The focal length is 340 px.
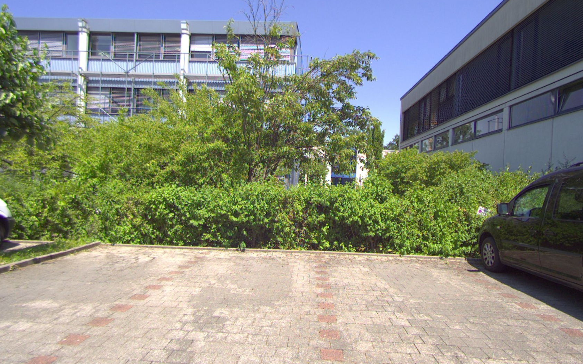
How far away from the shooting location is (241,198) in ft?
24.6

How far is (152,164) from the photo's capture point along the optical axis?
8.62m

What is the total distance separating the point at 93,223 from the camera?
799 centimetres

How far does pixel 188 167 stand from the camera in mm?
8238

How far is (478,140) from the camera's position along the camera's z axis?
55.1ft

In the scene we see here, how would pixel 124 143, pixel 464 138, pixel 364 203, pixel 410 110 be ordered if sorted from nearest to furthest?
pixel 364 203, pixel 124 143, pixel 464 138, pixel 410 110

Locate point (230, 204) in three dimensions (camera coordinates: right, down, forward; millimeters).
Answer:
(-1319, 475, 7376)

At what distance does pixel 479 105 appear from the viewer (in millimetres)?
16761

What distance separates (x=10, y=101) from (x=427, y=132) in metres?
23.6

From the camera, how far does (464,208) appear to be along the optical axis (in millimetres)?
7713

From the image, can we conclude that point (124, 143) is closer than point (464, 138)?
Yes

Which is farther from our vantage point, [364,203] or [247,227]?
[247,227]

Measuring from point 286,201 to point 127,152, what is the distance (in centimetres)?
481

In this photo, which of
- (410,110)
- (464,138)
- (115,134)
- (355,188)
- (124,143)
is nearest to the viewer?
(355,188)

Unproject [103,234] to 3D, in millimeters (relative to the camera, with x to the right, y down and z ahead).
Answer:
(-4432, 1182, 8001)

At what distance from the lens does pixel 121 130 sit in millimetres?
9143

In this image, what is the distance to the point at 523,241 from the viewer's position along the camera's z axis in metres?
5.35

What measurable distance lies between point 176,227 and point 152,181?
4.49ft

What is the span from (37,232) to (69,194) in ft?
3.67

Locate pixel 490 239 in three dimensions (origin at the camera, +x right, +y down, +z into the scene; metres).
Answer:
(3.66, 1.01, 6.37)

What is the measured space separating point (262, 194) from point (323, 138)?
3.26m

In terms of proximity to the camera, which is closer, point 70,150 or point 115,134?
point 115,134

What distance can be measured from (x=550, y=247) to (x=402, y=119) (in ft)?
93.2
